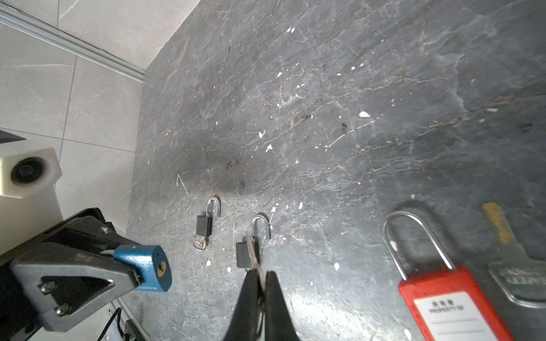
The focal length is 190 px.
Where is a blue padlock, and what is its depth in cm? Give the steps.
Pixel: (146, 257)
Endpoints: (142, 245), (142, 290)
Size in pixels = 290 - 245 = 45 px
Real size ~ 3.5 cm
Distance = focal length * real size / size in pixels = 190 * 3.5 / 45 = 14.8 cm
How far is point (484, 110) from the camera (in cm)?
12.4
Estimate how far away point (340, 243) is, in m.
0.174
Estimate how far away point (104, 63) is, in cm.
66.8
